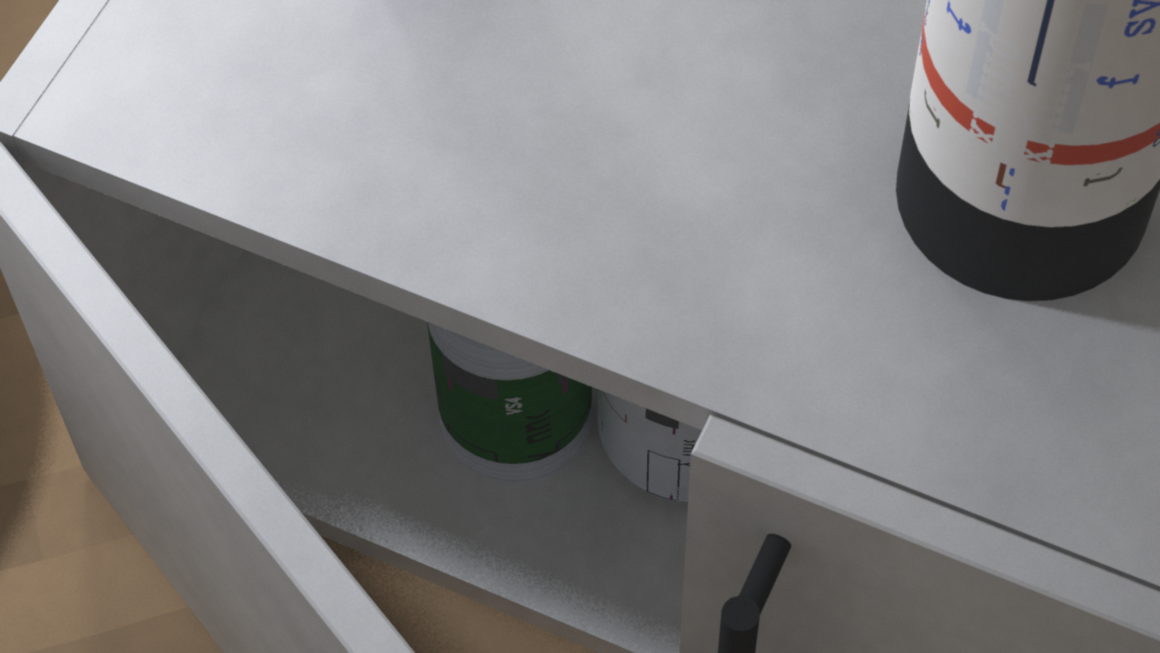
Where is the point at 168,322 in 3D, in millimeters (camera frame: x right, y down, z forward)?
(-155, -1, 910)

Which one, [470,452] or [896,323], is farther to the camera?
[470,452]

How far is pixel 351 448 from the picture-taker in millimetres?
908

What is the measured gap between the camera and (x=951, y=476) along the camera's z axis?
678 mm

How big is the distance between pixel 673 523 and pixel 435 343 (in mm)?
119

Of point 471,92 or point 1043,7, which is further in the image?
point 471,92

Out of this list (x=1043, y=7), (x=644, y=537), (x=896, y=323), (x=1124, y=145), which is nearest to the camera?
(x=1043, y=7)

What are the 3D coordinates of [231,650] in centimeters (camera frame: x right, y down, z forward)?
(-12.4, 11.5, 85.6)

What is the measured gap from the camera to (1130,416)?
0.69 metres

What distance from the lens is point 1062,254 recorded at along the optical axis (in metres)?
0.69

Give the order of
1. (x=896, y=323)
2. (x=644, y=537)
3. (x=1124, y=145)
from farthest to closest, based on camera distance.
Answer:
(x=644, y=537) > (x=896, y=323) > (x=1124, y=145)

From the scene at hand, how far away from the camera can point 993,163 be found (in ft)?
2.15

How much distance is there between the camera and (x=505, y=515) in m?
0.89

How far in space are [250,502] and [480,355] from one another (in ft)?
0.53

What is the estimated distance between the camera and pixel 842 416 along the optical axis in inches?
27.09

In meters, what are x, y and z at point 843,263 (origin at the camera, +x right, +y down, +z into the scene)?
(0.078, -0.019, 0.714)

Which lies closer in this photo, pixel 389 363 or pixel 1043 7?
pixel 1043 7

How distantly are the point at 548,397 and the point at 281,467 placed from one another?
11.8 centimetres

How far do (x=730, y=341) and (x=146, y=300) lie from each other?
27.3 cm

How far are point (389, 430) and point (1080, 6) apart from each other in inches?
15.53

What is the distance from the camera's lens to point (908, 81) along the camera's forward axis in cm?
74.8

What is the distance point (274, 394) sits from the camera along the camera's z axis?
3.021 ft

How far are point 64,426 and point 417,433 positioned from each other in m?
0.14
